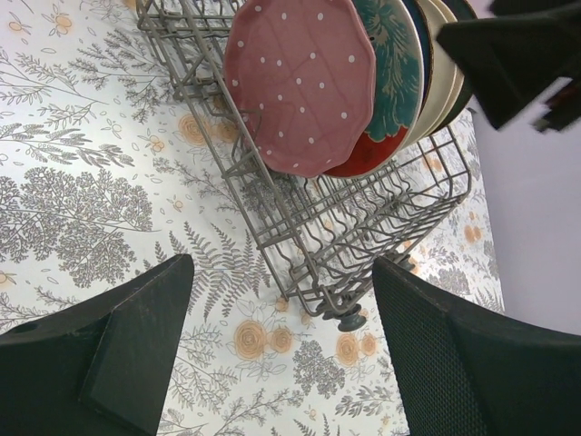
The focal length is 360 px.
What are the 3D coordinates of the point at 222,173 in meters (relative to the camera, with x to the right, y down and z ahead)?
(-0.065, -0.052, 0.382)

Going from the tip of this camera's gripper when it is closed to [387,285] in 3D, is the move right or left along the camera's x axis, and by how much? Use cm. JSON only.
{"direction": "right", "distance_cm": 3.9}

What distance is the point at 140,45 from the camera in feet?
1.258

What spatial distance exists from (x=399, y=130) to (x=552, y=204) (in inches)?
24.76

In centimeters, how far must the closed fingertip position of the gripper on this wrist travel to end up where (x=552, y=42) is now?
18.6

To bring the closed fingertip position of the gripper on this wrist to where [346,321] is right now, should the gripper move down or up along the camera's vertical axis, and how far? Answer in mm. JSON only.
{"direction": "down", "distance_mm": 78}

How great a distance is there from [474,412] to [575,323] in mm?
832

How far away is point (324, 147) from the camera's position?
368 millimetres

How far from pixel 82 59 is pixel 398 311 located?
373 mm

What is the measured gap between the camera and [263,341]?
0.383 m

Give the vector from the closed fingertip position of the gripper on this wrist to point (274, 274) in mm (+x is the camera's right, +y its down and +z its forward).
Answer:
(-8, 41, 246)

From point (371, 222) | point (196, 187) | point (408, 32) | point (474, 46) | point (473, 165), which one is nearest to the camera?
point (474, 46)

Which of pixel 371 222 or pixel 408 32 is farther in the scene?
pixel 371 222

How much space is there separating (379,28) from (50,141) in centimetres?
31.8

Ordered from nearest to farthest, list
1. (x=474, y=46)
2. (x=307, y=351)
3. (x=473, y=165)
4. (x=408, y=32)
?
(x=474, y=46) < (x=408, y=32) < (x=307, y=351) < (x=473, y=165)

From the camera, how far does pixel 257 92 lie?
0.404m

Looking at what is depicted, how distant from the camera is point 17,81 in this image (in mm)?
303

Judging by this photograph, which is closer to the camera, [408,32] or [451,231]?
[408,32]

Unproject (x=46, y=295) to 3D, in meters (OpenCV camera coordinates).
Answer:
(-0.186, 0.058, 0.277)

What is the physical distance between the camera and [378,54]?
13.85 inches

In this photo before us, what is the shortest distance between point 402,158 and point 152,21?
46.2 centimetres

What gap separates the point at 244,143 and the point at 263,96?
6.2 cm

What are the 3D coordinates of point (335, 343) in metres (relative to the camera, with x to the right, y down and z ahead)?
(0.065, 0.153, 0.444)

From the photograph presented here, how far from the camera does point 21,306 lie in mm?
266

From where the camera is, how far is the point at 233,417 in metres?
0.342

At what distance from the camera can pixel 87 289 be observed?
295 mm
